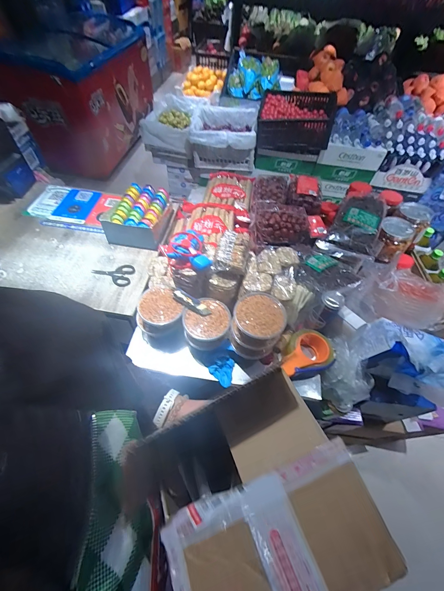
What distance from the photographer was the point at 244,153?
1.695 m

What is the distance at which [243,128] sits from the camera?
1764 mm

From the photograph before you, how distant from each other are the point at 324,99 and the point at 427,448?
2.017m

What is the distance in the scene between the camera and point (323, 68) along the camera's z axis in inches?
63.07

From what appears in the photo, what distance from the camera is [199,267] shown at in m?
0.609

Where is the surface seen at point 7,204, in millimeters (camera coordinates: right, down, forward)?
(-764, -323, 938)

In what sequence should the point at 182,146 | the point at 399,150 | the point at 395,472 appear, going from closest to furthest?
1. the point at 395,472
2. the point at 399,150
3. the point at 182,146

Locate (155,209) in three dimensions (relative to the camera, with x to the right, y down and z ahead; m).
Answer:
(-0.208, -0.269, 0.827)

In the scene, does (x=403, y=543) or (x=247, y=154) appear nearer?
(x=403, y=543)

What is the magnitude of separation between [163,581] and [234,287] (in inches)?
19.30

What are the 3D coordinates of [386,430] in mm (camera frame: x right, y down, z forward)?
(610, 503, 980)

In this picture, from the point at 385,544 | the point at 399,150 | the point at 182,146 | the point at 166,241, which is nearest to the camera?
the point at 385,544

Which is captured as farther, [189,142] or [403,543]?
[189,142]

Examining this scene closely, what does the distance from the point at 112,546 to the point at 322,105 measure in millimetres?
2051

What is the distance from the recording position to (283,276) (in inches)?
24.38

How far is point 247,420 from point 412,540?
57.09 inches

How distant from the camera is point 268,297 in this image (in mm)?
602

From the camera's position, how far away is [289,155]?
1.681 m

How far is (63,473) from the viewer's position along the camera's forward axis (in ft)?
0.618

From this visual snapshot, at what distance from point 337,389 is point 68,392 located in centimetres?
64.1

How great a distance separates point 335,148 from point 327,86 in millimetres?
350

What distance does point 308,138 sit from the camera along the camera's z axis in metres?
1.563
